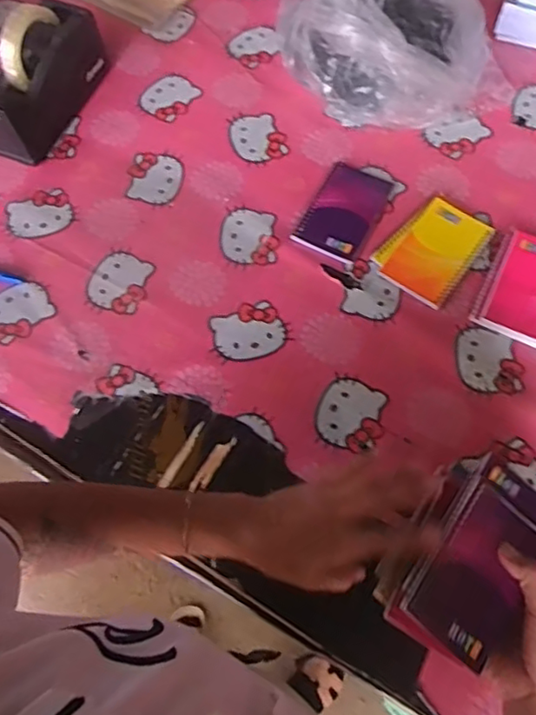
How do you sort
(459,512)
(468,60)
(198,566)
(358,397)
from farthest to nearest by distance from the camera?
(468,60) > (358,397) > (198,566) > (459,512)

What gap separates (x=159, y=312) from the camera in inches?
28.85

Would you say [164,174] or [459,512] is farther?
[164,174]

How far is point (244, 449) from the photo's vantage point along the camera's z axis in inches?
25.86

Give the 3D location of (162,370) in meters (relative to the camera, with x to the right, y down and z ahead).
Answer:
(-0.120, 0.015, 0.698)

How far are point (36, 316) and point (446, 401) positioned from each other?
48.7 centimetres

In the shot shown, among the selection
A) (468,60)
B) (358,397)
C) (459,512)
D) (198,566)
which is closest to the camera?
(459,512)

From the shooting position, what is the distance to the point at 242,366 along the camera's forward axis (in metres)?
0.70

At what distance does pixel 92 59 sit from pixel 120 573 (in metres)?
1.16

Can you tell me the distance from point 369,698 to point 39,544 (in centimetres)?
115.6

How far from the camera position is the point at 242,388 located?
68.7 centimetres

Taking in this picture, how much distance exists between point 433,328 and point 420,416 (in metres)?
0.11

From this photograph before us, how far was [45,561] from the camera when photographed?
1.555ft

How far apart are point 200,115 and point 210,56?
0.390ft

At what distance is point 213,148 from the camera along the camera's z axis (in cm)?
83.0

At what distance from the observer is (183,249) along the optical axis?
76.6 centimetres

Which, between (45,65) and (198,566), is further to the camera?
(45,65)

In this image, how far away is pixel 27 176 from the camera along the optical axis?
82.2 centimetres

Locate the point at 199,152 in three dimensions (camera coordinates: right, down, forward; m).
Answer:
(-0.092, -0.276, 0.828)

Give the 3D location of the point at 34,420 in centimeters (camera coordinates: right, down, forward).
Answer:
(-26.0, 7.1, 68.3)

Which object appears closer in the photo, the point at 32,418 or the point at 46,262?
the point at 32,418

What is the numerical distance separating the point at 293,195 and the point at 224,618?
1.07 meters

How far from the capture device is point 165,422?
2.215ft
